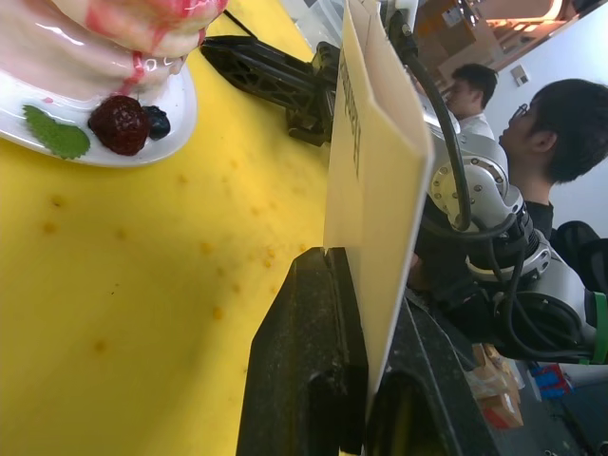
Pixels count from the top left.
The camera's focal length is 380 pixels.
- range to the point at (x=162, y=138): 150 mm
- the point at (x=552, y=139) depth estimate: 848 mm
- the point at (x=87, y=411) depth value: 98 mm
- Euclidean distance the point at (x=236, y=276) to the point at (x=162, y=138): 65 mm
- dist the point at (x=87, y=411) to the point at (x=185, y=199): 89 mm
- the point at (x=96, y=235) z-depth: 122 mm
